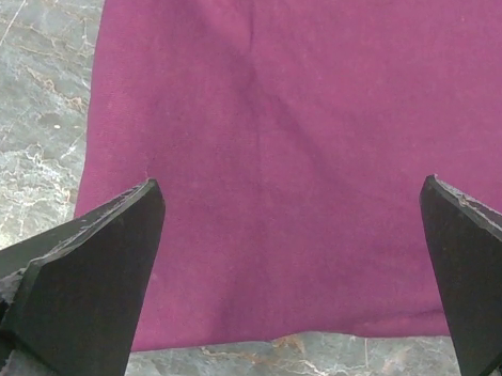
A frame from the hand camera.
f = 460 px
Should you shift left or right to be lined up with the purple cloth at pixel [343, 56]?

right

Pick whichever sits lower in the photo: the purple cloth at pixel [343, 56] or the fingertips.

the fingertips

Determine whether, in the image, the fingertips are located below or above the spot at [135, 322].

above

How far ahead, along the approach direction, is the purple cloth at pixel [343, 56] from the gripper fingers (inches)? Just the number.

6.6

